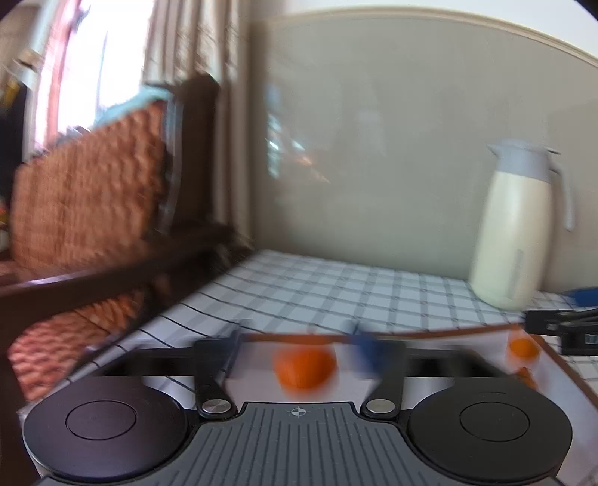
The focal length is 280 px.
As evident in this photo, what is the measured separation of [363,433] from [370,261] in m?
0.538

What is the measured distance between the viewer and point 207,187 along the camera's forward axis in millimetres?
575

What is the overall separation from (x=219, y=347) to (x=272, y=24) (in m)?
0.694

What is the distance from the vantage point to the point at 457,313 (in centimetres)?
36.4

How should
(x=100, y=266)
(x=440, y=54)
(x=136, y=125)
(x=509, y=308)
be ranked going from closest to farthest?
(x=100, y=266)
(x=509, y=308)
(x=440, y=54)
(x=136, y=125)

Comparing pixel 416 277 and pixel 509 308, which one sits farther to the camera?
pixel 416 277

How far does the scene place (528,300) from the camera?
1.121ft

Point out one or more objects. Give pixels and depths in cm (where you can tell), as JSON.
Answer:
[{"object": "blurred orange fruit", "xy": [305, 368]}, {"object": "woven cushion", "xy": [86, 194], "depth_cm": 55.3}]

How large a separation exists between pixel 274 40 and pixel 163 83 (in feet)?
0.918

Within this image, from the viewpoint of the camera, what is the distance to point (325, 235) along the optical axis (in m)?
0.594

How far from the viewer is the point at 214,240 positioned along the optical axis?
0.541 metres

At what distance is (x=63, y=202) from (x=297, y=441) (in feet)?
3.129

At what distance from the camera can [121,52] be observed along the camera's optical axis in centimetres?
78.0

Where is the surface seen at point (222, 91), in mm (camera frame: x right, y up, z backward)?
(-166, 363, -517)

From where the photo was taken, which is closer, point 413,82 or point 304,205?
point 413,82

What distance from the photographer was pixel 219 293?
41.6 cm

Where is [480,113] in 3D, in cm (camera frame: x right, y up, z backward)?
(34.8, 27.7, -40.0)

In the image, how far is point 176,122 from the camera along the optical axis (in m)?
0.447
